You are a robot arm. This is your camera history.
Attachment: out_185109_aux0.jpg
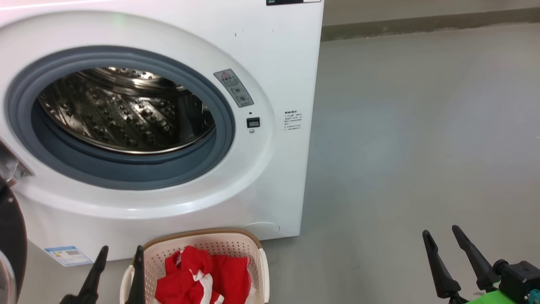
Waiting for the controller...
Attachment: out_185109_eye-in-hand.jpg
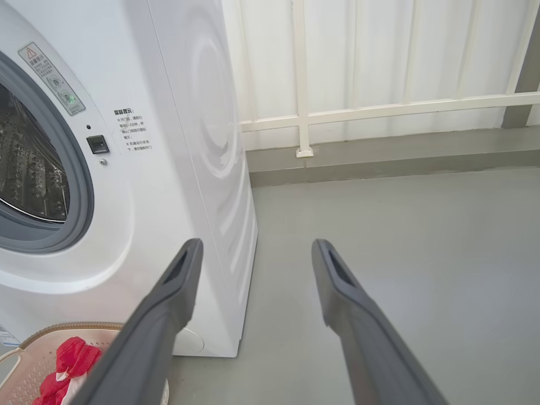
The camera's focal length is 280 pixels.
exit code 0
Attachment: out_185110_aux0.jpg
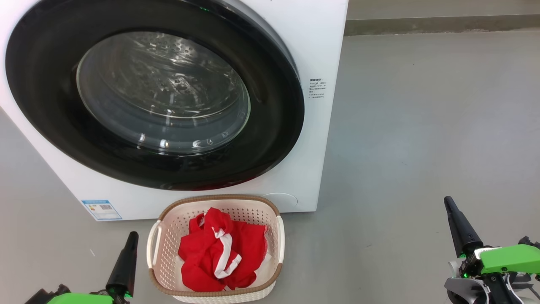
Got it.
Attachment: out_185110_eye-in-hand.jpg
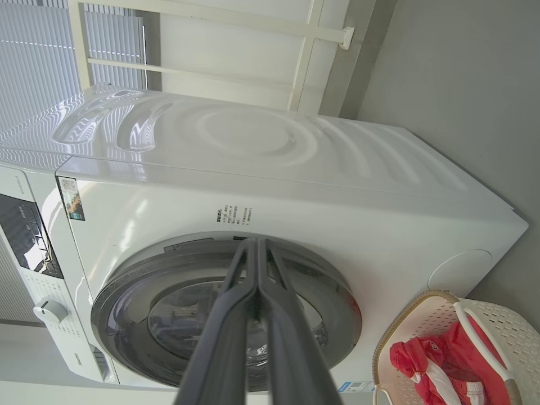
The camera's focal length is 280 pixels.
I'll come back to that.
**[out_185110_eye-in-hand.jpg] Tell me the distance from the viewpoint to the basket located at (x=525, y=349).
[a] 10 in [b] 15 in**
b

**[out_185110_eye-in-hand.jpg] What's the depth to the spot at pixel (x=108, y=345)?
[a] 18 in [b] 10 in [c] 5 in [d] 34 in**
a

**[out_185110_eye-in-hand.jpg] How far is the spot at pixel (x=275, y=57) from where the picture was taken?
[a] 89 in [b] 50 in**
b

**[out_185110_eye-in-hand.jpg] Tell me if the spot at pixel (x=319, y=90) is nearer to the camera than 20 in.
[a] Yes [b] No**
b

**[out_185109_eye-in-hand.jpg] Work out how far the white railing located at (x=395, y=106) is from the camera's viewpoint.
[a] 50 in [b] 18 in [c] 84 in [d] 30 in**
a

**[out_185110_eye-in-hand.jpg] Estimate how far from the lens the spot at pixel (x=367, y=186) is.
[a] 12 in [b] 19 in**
b

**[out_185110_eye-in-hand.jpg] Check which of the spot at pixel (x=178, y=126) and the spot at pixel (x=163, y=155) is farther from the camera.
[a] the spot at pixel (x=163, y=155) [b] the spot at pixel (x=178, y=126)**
b

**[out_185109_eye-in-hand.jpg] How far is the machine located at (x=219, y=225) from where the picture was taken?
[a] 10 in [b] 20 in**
b

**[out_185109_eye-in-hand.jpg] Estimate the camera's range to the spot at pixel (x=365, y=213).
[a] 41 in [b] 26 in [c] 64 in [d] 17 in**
a

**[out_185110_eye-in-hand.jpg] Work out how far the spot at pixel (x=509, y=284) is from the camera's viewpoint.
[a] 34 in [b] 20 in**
b

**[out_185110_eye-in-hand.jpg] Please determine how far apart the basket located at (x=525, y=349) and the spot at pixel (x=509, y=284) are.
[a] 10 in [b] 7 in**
b

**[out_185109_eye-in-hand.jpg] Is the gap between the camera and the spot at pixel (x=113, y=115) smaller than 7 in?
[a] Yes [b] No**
b

